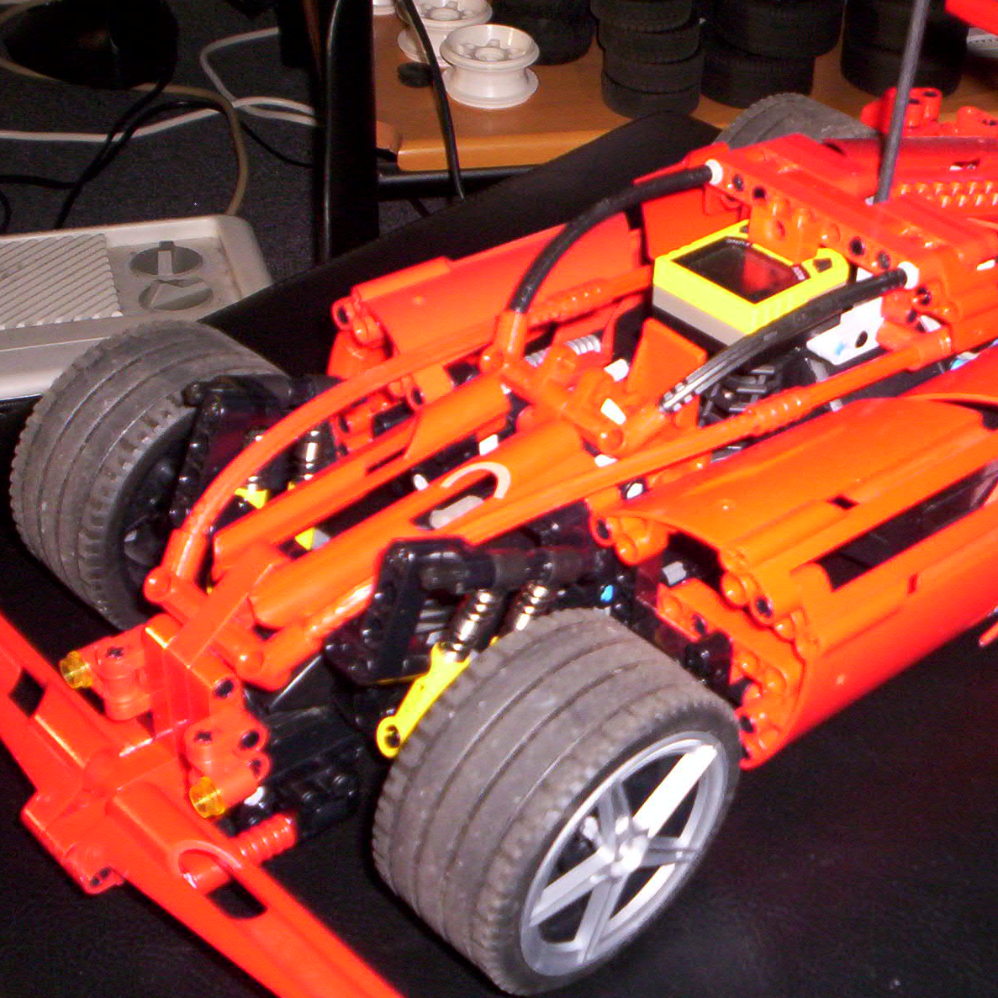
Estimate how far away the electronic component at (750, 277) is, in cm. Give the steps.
Opposite edges: (672, 317), (830, 250)
Physical span ≈ 4.2 cm
Span in the image = √((830 − 672)² + (317 − 250)²) = 172 px
Focal length ≈ 1860 px
Distance = focal length × physical span / span in the image = 1860 × 4.2 / 172 = 45.4 cm
